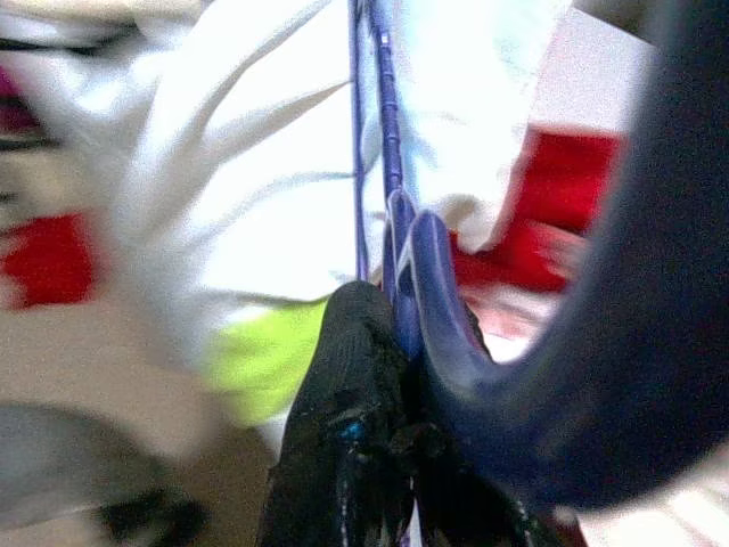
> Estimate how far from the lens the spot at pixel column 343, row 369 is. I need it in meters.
About 0.06 m from the camera.
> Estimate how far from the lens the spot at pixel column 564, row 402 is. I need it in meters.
About 0.06 m from the camera.
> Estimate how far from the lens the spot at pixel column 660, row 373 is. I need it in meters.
About 0.05 m from the camera.
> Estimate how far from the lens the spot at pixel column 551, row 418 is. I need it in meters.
About 0.06 m from the camera.
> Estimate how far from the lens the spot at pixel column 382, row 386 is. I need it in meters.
About 0.06 m from the camera.
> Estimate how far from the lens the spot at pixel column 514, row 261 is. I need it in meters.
About 0.25 m from the camera.
